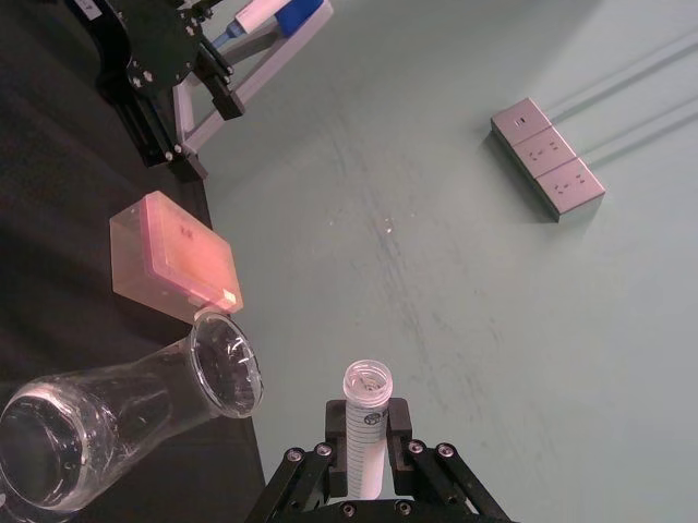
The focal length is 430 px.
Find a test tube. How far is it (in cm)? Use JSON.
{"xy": [366, 394], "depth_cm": 14.8}
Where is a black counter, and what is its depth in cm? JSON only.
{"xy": [55, 185], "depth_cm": 33.7}
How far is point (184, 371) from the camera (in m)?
0.15
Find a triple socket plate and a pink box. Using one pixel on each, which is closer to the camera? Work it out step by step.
Triple socket plate: pixel (546, 159), depth ~ 79.8 cm
Pink box: pixel (175, 258), depth ~ 35.3 cm
Compare the depths: 35.3 < 79.8
Closer: pink box
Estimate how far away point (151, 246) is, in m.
0.35
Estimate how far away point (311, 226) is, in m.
0.96
